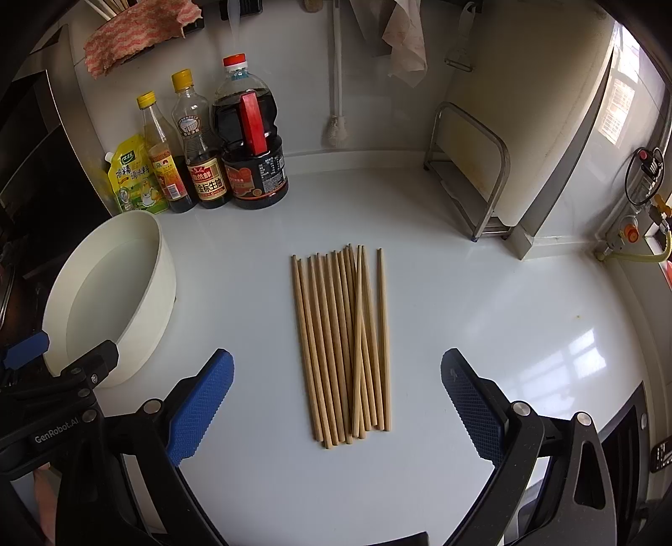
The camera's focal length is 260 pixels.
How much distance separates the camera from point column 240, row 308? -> 31 centimeters
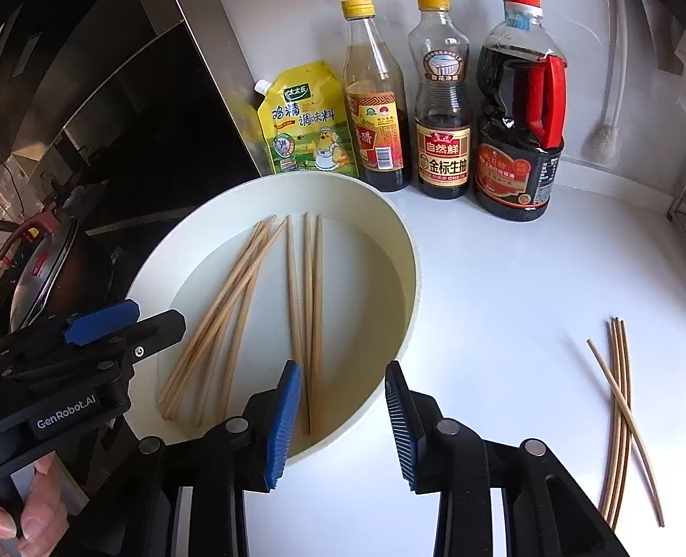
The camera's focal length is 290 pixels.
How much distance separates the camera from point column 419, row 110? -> 27 centimeters
